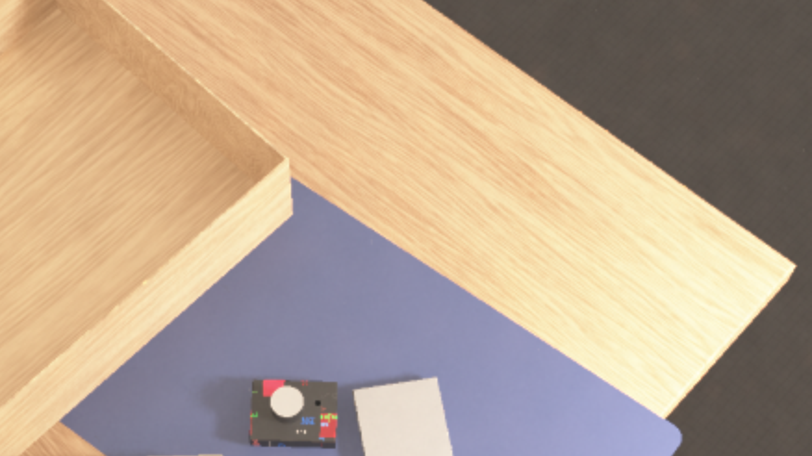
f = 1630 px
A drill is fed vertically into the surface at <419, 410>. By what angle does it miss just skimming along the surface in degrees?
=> 90 degrees
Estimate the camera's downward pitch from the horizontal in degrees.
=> 62 degrees
